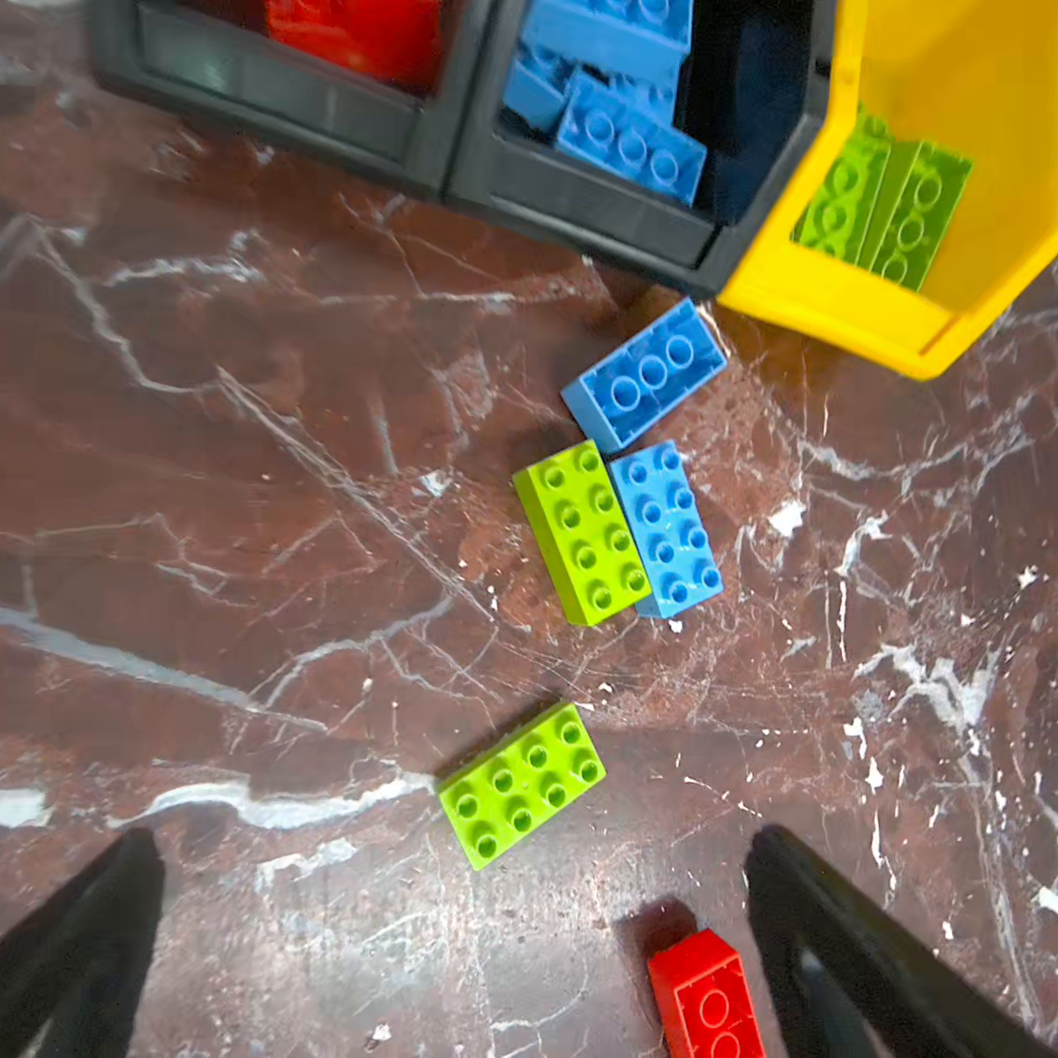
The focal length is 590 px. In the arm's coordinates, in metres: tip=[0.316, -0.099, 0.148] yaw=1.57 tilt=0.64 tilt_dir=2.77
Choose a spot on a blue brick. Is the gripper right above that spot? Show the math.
Blue brick: at (666, 529)
Spot straight below the gripper: (362, 713)
Offset right in the picture ≈ 0.122 m
Offset up in the picture ≈ 0.066 m
Picture right, in the arm's axes = (cos(yaw), sin(yaw)) = (cos(1.57), sin(1.57)) = (0.001, 1.000)
Picture up, in the arm's axes = (-sin(yaw), cos(yaw)) = (-1.000, 0.001)
Move = offset right × picture right + offset up × picture up = 0.122 × (0.001, 1.000) + 0.066 × (-1.000, 0.001) = (-0.066, 0.122) m
Goal = tip + move = (0.316, -0.099) + (-0.066, 0.122) = (0.250, 0.023) m
Distance to move = √((-0.066)² + 0.122²) = 0.139 m
Lined up (within 0.02 m)? 0.139 ≥ 0.02, so no
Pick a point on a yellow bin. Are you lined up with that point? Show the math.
Yellow bin: at (987, 111)
Spot straight below the gripper: (362, 713)
Offset right in the picture ≈ 0.271 m
Offset up in the picture ≈ 0.243 m
Picture right, in the arm's axes = (cos(yaw), sin(yaw)) = (cos(1.57), sin(1.57)) = (0.001, 1.000)
Picture up, in the arm's axes = (-sin(yaw), cos(yaw)) = (-1.000, 0.001)
Move = offset right × picture right + offset up × picture up = 0.271 × (0.001, 1.000) + 0.243 × (-1.000, 0.001) = (-0.243, 0.271) m
Goal = tip + move = (0.316, -0.099) + (-0.243, 0.271) = (0.073, 0.172) m
Distance to move = √((-0.243)² + 0.271²) = 0.364 m
Lined up (within 0.02 m)? 0.364 ≥ 0.02, so no
